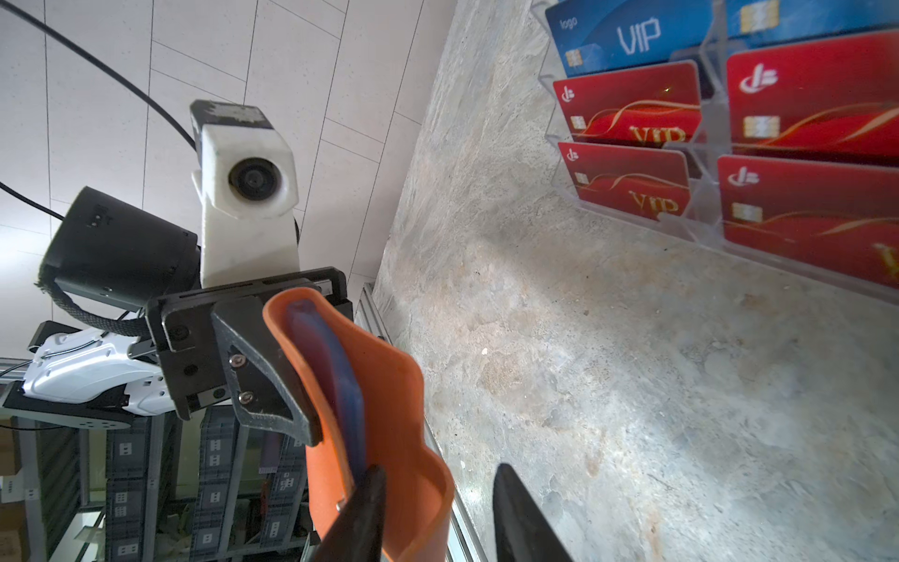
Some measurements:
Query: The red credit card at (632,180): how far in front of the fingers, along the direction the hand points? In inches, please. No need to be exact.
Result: The red credit card at (632,180): 5in.
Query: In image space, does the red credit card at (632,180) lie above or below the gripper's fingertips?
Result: In the camera image, the red credit card at (632,180) is above the gripper's fingertips.
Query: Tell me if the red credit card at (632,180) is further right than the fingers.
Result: Yes
